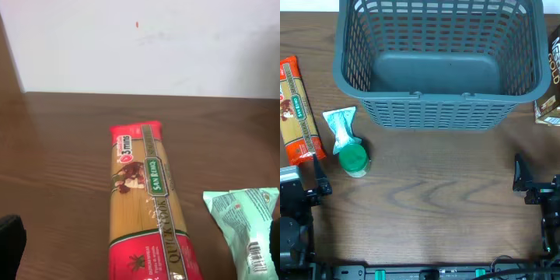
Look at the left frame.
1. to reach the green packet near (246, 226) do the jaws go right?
yep
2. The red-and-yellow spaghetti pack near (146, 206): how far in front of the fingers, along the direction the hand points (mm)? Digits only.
152
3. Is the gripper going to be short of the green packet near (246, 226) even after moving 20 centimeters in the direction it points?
nope
